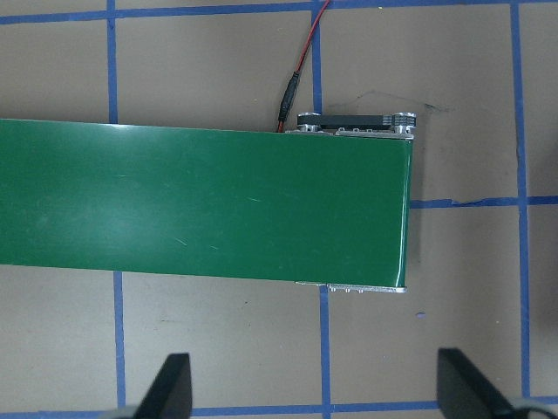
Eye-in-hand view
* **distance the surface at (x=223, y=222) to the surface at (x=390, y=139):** 0.19 meters
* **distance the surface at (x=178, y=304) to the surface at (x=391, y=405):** 0.28 meters
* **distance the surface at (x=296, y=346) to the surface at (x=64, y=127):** 0.35 meters
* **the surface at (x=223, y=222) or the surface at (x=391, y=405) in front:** the surface at (x=223, y=222)
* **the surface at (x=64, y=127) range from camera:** 0.41 meters
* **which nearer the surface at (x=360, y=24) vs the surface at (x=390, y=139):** the surface at (x=390, y=139)
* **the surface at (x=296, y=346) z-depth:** 0.48 meters
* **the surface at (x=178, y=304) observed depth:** 0.48 meters
